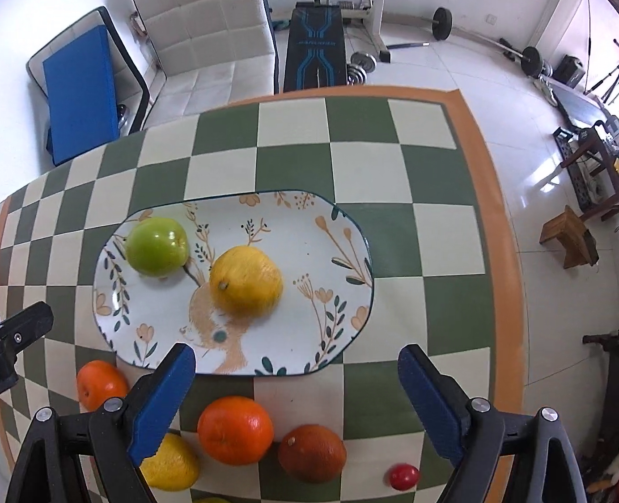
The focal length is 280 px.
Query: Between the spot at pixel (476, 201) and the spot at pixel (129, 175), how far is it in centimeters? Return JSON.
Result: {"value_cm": 41.8}
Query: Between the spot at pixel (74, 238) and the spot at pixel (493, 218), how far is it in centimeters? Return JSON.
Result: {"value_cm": 52.3}
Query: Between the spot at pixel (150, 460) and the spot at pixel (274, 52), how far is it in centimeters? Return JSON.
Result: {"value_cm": 103.2}
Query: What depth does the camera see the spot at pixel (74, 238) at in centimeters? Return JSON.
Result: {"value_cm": 27.1}
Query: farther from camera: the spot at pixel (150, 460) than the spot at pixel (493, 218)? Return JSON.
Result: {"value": false}
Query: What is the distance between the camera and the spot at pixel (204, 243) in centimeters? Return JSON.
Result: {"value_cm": 25.2}
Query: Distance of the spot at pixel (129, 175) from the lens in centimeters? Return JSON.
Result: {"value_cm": 28.9}
